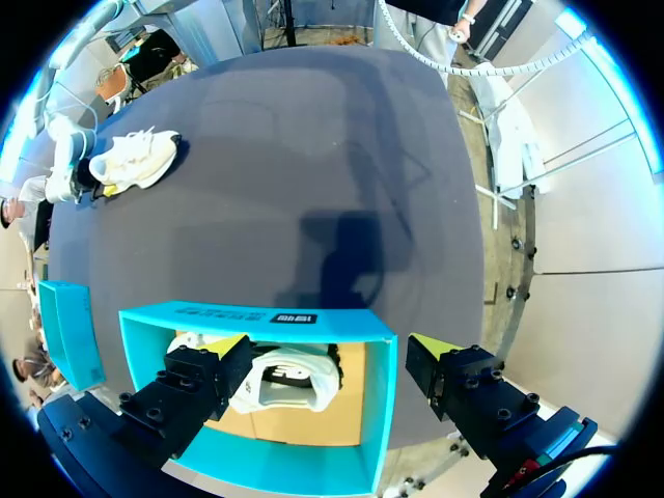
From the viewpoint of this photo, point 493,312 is 109.7 cm away.
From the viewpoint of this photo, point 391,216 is 35.2 cm away.
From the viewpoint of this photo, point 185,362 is 6.3 cm away.
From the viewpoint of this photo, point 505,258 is 112.8 cm away.
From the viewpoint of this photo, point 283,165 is 35.7 cm away.
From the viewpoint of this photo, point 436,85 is 38.1 cm away.
